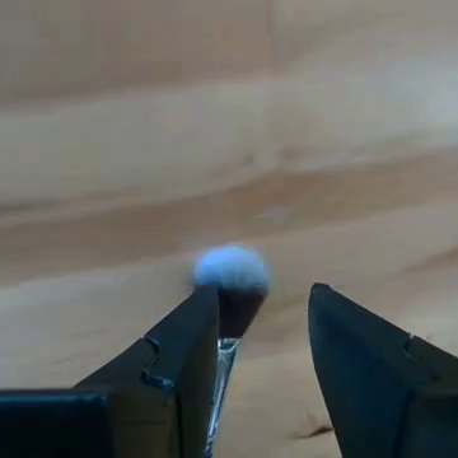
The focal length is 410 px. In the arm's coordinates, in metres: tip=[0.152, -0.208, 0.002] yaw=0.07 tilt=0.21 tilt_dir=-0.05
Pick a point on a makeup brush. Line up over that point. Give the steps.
Makeup brush: at (232, 267)
Where the gripper would land: (253, 267)
Gap right in the image: about -0.007 m
Gap up in the image: about 0.000 m
Image right, in the arm's axes = (cos(yaw), sin(yaw)) = (cos(0.07), sin(0.07)) = (0.998, 0.070)
Image up, in the arm's axes = (-sin(yaw), cos(yaw)) = (-0.070, 0.998)
Move = gap right * image right + gap up * image up = -0.007 * (0.998, 0.070) + 0.000 * (-0.070, 0.998) = (-0.007, 0.000) m
Target = tip + move = (0.152, -0.208) + (-0.007, 0.000) = (0.145, -0.208) m
Distance to move = sqrt((-0.007)^2 + 0.000^2) = 0.007 m
Lined up already (within 0.02 m)? 0.007 < 0.02, so yes
